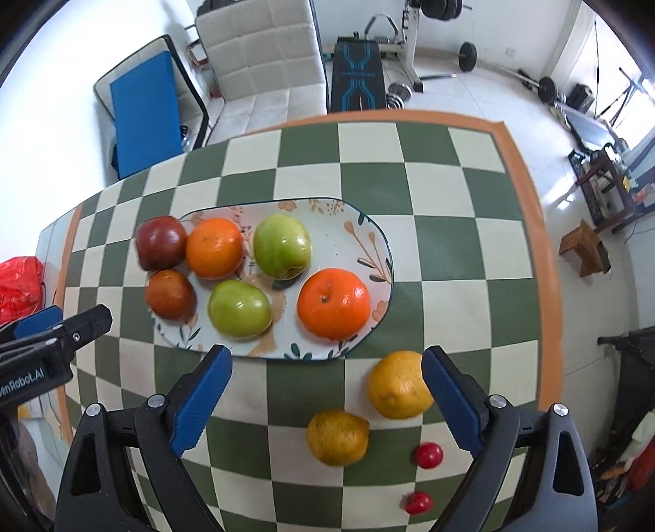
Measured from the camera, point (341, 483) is 206 millimeters away.
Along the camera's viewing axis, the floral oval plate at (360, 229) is 243 millimeters out.
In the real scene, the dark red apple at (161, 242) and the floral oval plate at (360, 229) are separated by 201 millimeters, point to point.
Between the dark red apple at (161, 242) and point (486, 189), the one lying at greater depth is point (486, 189).
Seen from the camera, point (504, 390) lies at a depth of 209 millimeters.
